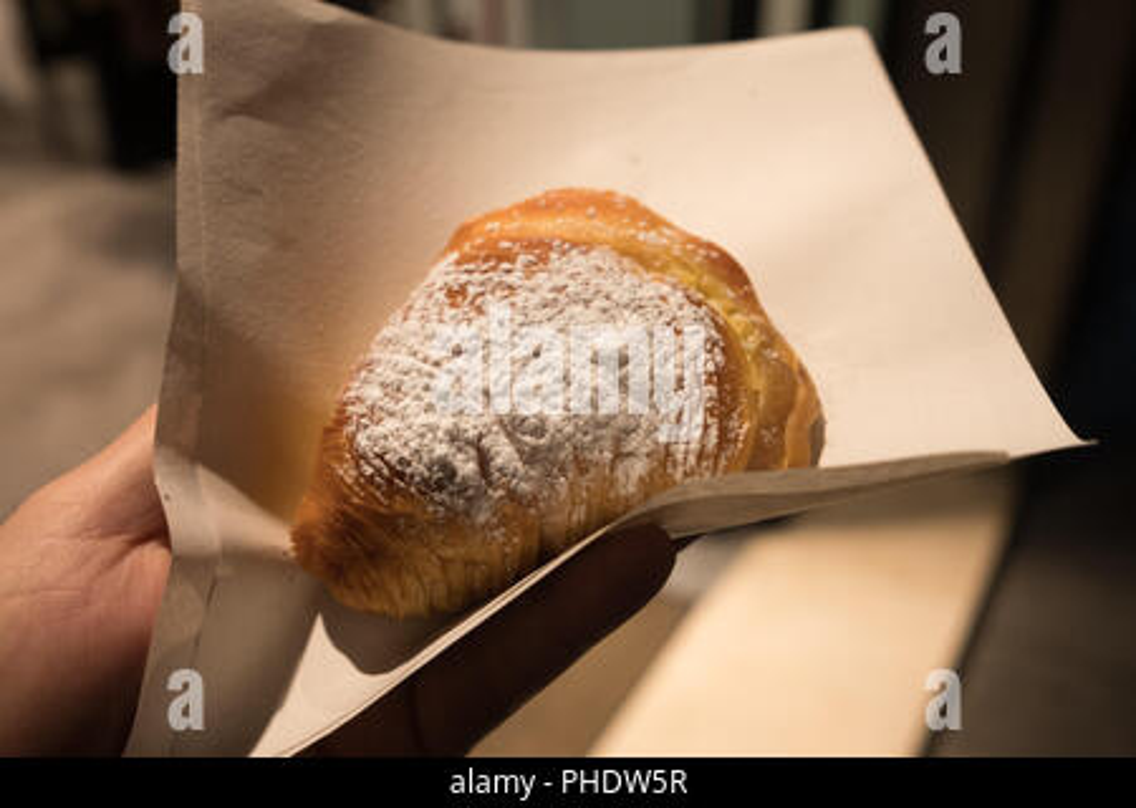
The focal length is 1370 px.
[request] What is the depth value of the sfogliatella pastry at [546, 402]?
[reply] Approx. 26.9 centimetres.
